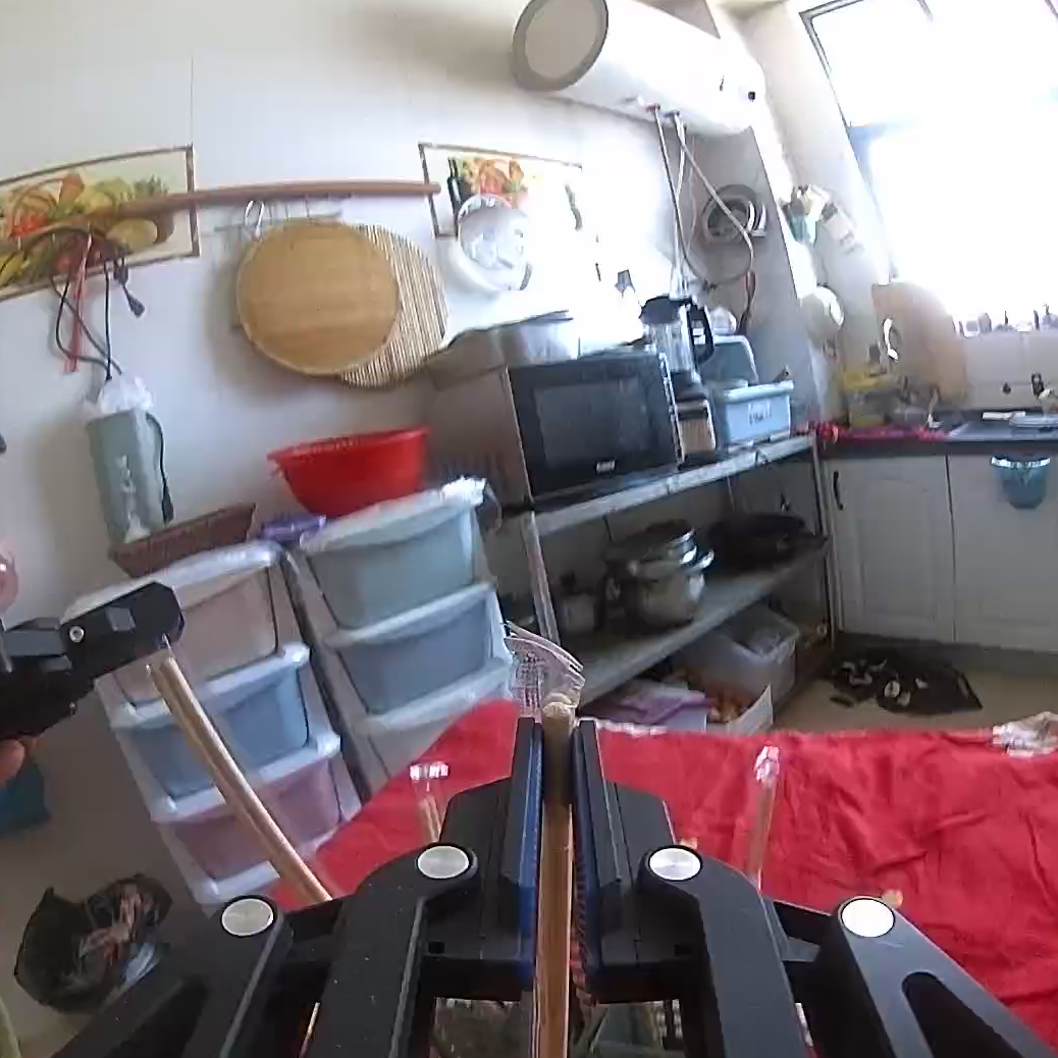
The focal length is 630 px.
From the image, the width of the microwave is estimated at 0.262 m.
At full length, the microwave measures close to 0.523 m.
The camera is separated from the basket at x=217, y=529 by 0.862 m.
